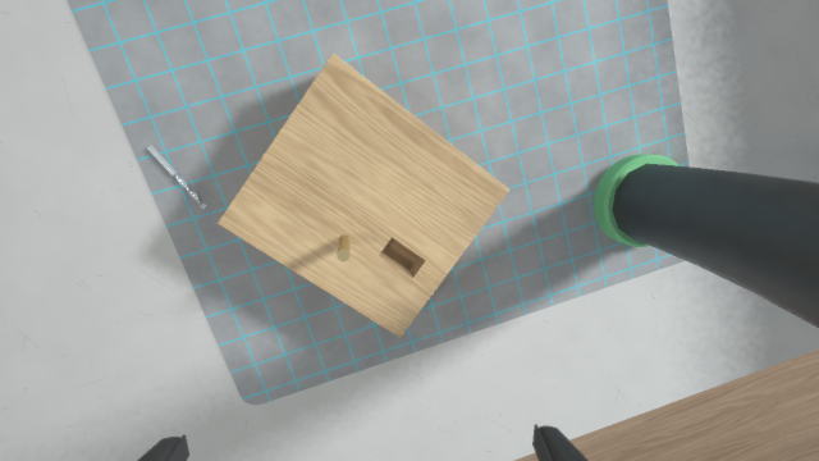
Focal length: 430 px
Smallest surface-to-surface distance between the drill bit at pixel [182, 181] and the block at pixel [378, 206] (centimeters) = 2.6
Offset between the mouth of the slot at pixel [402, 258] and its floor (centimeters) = 2.3
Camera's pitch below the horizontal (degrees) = 76
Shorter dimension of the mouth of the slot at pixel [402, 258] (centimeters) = 1.8
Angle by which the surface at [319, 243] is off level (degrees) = 0
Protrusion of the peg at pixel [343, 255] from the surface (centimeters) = 4.6
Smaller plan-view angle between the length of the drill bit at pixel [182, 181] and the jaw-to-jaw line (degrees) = 54
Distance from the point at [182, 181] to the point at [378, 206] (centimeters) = 17.5
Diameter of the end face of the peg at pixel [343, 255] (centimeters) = 0.9
